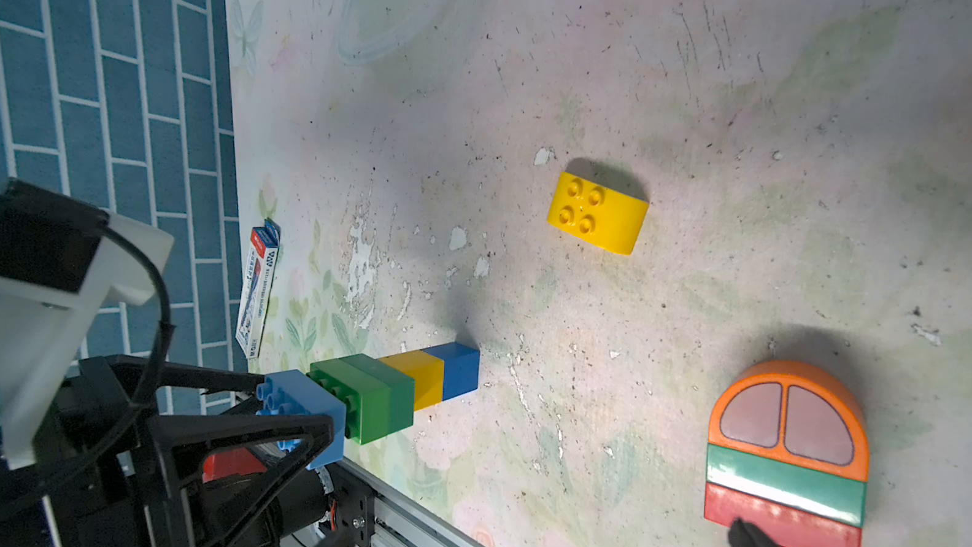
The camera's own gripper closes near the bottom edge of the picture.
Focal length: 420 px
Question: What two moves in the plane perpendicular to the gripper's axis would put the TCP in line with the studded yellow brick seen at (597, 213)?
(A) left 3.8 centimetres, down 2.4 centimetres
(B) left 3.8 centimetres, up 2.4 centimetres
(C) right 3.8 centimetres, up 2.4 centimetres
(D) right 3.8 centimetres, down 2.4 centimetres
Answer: (C)

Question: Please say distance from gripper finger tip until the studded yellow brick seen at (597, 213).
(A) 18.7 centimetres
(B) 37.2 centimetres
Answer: (A)

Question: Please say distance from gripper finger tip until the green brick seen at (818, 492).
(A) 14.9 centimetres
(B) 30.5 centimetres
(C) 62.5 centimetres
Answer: (A)

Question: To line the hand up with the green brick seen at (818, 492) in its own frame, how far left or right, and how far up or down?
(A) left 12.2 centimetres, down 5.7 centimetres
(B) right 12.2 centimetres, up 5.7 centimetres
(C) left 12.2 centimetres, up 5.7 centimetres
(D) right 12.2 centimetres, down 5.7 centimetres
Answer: (D)

